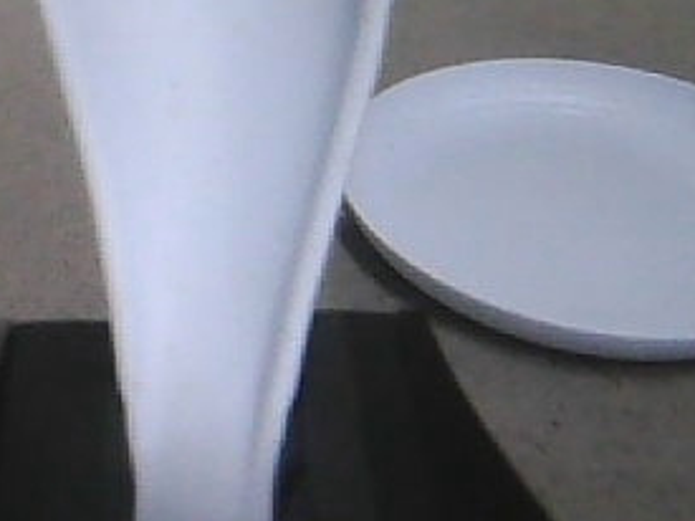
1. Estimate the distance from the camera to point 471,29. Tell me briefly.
Around 772 mm.
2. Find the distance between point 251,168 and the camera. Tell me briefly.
Roughly 114 mm from the viewpoint.
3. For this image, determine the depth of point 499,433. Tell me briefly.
Approximately 471 mm.
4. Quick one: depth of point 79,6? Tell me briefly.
Estimated at 115 mm.
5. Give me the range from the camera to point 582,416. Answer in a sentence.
I'd say 499 mm.
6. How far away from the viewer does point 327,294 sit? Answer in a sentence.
It's 527 mm away.
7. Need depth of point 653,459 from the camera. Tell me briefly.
Depth: 485 mm.
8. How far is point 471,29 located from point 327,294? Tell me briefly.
Estimated: 303 mm.
